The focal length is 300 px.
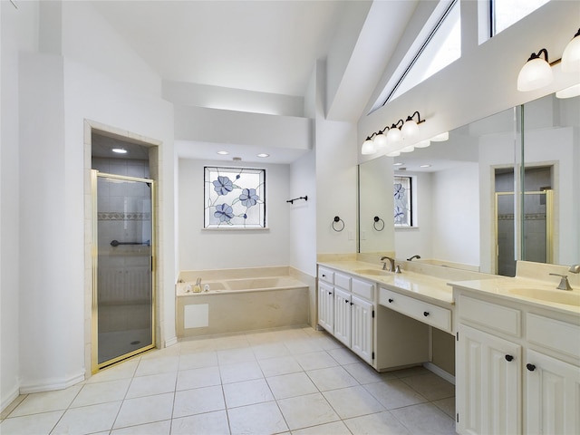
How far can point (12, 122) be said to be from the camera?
222cm

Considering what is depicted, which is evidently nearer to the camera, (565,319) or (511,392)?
(565,319)

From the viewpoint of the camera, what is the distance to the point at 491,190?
2.14 m

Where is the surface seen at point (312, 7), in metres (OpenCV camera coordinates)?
(0.22, -2.09, 3.01)

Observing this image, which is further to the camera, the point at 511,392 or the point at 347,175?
the point at 347,175

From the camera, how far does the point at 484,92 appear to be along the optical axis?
2105 millimetres

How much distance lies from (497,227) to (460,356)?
0.95 meters

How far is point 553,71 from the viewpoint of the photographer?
5.54 ft

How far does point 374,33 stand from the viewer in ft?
9.11

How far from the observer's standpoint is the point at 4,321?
2.16m

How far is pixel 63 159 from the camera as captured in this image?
238cm

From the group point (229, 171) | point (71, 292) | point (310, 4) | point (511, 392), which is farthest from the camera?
point (229, 171)

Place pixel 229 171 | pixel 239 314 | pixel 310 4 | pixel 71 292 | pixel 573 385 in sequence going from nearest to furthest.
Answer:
pixel 573 385, pixel 71 292, pixel 310 4, pixel 239 314, pixel 229 171

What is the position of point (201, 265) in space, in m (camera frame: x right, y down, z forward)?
(-1.26, 0.69, 4.30)

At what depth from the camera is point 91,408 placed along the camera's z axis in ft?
6.98

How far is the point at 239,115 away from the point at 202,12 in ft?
3.33

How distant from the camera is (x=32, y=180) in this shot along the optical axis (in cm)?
231

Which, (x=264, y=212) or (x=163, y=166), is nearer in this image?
(x=163, y=166)

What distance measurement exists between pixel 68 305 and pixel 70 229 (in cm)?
61

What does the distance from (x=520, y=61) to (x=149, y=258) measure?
348 centimetres

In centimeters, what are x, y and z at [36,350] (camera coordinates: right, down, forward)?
(-194, 102, 232)

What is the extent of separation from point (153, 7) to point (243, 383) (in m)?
3.45

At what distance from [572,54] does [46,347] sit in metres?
3.83
